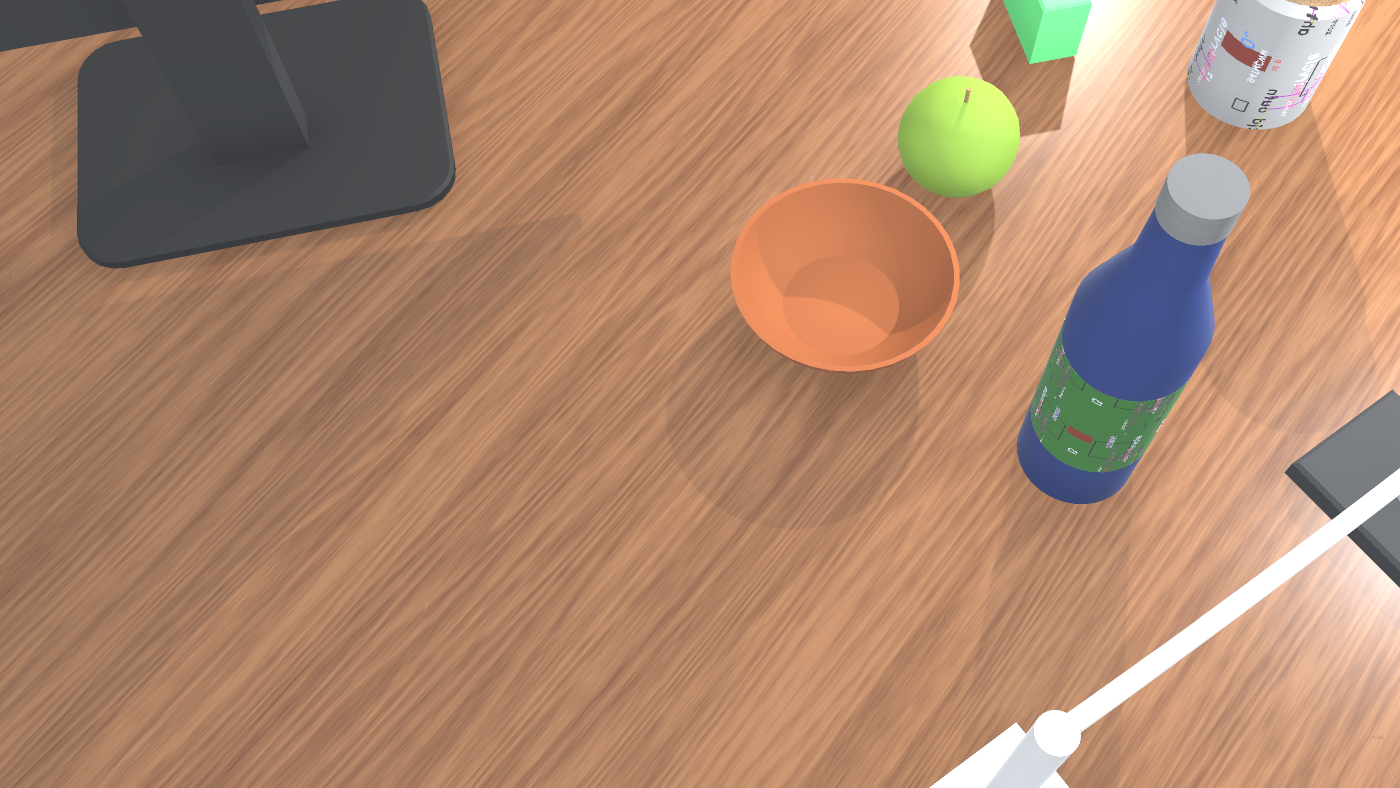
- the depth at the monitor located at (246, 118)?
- 765 mm
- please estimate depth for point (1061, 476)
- 667 mm
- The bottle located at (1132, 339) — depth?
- 556 mm
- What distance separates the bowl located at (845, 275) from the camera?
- 751 mm
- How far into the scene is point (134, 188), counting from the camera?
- 788 mm
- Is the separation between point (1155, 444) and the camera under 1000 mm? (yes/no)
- yes
